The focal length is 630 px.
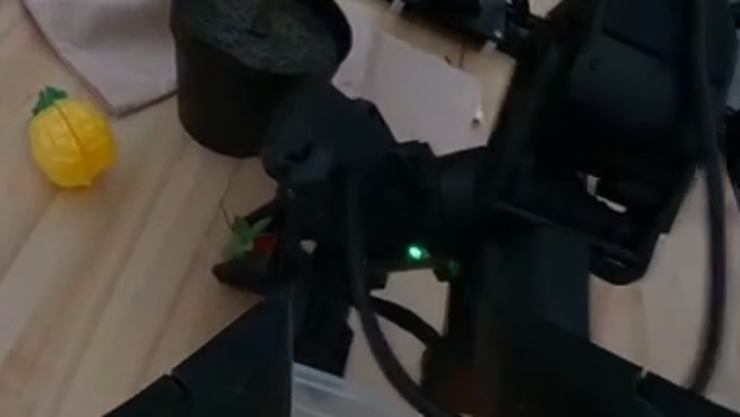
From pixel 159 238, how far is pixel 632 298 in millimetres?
381

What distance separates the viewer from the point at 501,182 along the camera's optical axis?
252mm

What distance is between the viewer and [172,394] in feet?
0.222

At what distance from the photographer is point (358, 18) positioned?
0.588 m

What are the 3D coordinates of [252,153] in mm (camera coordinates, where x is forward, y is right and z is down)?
(448, -85, -40)

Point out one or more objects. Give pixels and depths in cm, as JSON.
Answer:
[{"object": "yellow pineapple-like fruit", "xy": [70, 141], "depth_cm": 35.6}]

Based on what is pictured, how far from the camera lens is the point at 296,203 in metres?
0.301

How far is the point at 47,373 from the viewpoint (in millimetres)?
311

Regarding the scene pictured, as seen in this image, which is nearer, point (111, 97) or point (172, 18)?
point (172, 18)

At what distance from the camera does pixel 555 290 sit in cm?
23.4

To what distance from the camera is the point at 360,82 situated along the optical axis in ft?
1.740

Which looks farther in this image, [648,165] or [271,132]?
[271,132]

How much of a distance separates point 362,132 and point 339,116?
14 millimetres

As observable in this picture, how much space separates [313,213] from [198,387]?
0.236m

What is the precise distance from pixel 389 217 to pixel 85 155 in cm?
19.1

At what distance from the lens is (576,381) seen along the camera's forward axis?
0.243 feet

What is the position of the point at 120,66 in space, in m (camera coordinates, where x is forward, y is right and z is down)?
(0.452, -0.184, -0.105)

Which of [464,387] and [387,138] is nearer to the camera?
[464,387]
